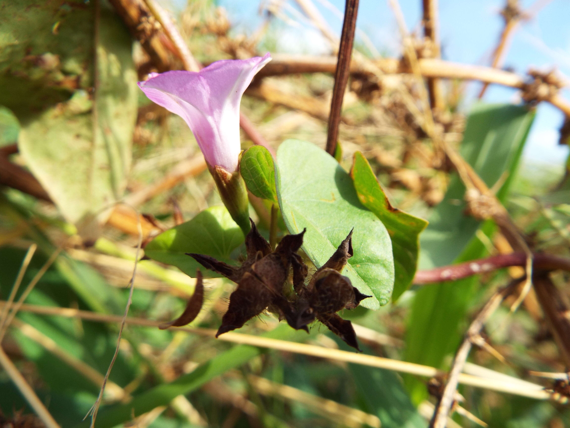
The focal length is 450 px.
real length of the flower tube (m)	0.02
